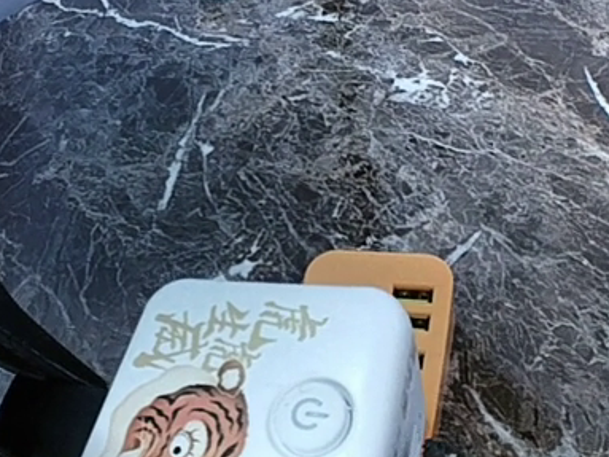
Please tell me the depth of the spot at pixel column 267, row 24 as seen from the camera. Answer in mm.
333 millimeters
Please tell me the depth of the spot at pixel column 562, row 336 as seen from the camera. Answer in mm.
180 millimeters
Please tell me the depth of the spot at pixel column 247, row 156 as seen from the camera. Answer in mm.
263 millimeters
Please tell me the depth of the spot at pixel column 15, row 51 as seen from the camera. Answer in mm.
400 millimeters
Please tell me the depth of the spot at pixel column 46, row 10 as seen from the camera. Answer in mm.
441 millimeters
Please tell me the depth of the spot at pixel column 396, row 244 as seen from the camera. Answer in mm.
217 millimeters
What's the 3D distance the spot at pixel column 267, row 298 to the spot at pixel column 562, row 336 in mm?
127 millimeters
What is the depth value of the spot at pixel column 267, row 298 in mm?
106 millimeters
